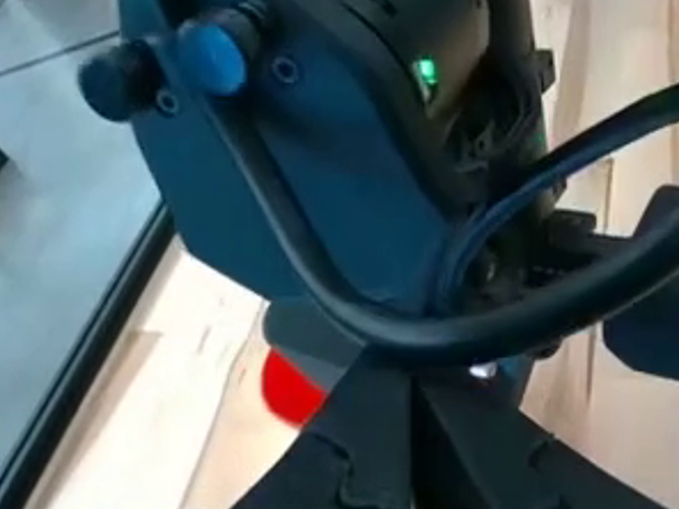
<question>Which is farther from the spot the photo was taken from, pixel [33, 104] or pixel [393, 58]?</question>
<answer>pixel [33, 104]</answer>
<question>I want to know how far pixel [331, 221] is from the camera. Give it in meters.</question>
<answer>0.142 metres</answer>
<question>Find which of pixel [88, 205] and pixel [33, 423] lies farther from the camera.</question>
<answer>pixel [88, 205]</answer>
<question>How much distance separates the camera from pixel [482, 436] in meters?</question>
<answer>0.076 metres</answer>
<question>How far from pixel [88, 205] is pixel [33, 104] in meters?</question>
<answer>1.368 metres</answer>
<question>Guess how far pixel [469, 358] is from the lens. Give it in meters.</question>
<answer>0.094 metres</answer>
